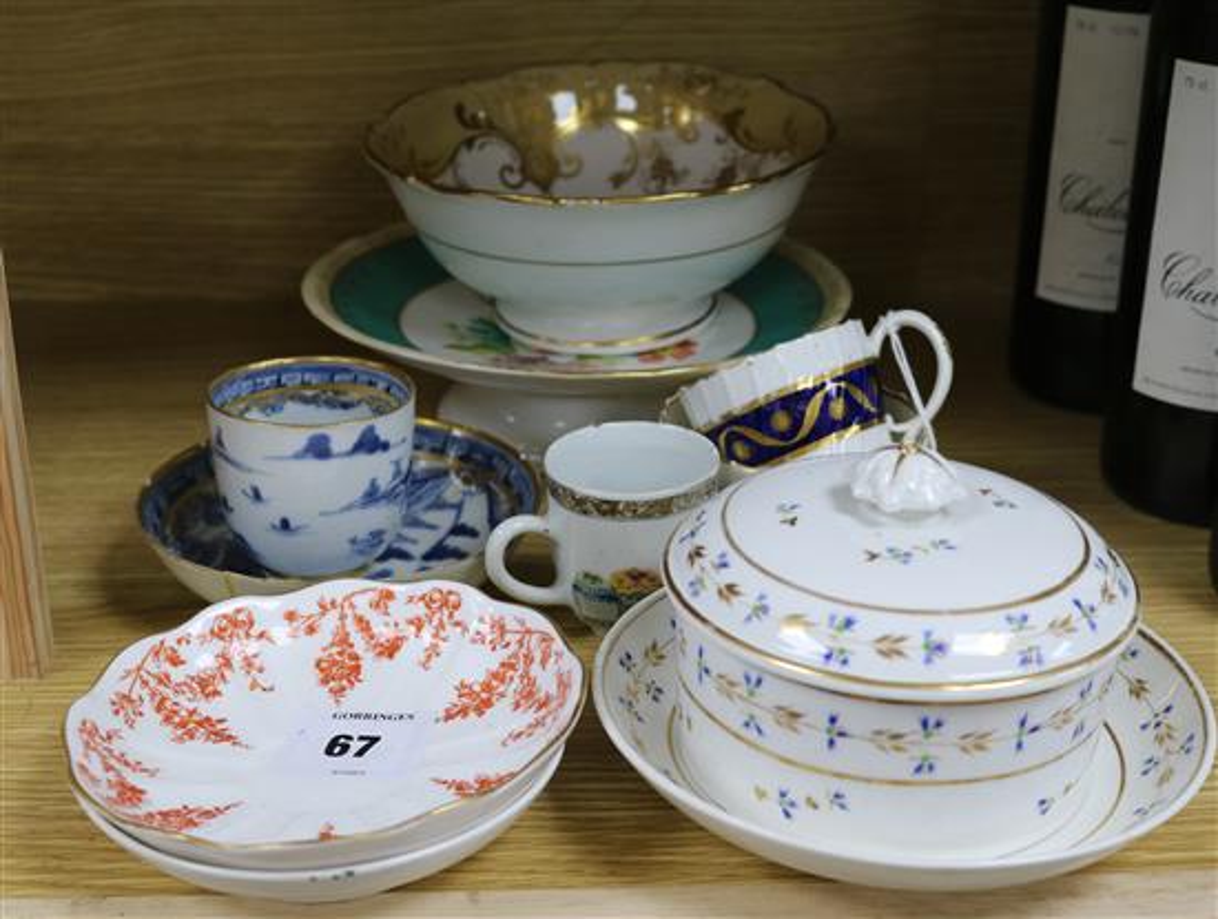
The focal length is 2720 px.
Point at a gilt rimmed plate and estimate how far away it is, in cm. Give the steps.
Pixel: (479, 353)
Edges: (306, 304), (838, 322)
Size in the image = √((838 − 306)² + (322 − 304)²) = 532 px
Physical size ≈ 21.9 cm
Depth = focal length × physical size / size in the image = 2720 × 21.9 / 532 = 112.0 cm
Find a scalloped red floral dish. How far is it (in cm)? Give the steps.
Pixel: (326, 723)
Edges: (74, 762), (583, 678)
Size in the image = √((583 − 74)² + (762 − 678)²) = 516 px
Physical size ≈ 17.0 cm
Depth = focal length × physical size / size in the image = 2720 × 17.0 / 516 = 89.6 cm
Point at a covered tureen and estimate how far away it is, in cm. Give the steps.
Pixel: (895, 649)
Edges: (678, 623), (1112, 676)
Size in the image = √((1112 − 678)² + (676 − 623)²) = 437 px
Physical size ≈ 13.2 cm
Depth = focal length × physical size / size in the image = 2720 × 13.2 / 437 = 82.2 cm
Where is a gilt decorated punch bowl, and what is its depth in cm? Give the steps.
Pixel: (601, 191)
Edges: (397, 195), (804, 182)
Size in the image = √((804 − 397)² + (195 − 182)²) = 407 px
Physical size ≈ 16.7 cm
Depth = focal length × physical size / size in the image = 2720 × 16.7 / 407 = 111.6 cm
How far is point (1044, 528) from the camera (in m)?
0.841
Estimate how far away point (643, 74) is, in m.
1.164
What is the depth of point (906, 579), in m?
0.817
